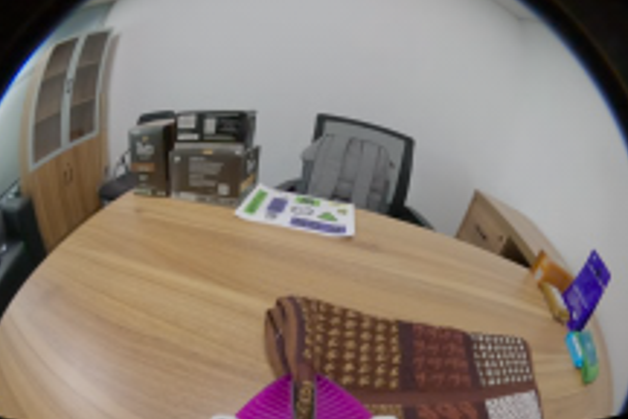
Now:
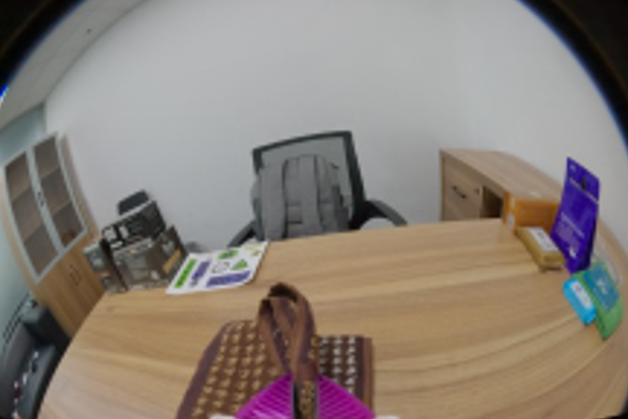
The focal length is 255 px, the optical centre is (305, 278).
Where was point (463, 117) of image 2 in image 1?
[501, 170]
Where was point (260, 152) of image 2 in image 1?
[324, 120]
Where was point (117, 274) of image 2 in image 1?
[165, 173]
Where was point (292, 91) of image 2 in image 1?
[364, 79]
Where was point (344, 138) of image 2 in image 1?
[406, 143]
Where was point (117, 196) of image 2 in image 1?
[144, 108]
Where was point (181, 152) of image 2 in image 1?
[230, 89]
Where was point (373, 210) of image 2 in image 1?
[409, 217]
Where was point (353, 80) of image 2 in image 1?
[423, 95]
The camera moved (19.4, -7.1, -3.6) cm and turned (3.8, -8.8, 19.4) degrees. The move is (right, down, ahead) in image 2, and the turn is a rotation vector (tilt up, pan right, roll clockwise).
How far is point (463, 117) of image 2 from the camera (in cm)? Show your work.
Match in image 1: (501, 170)
Lens distortion: too large to triangulate
Depth by eye ~ 108.8 cm
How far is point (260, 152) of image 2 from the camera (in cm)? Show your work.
Match in image 1: (324, 120)
Lens distortion: too large to triangulate
Depth by eye ~ 94.1 cm
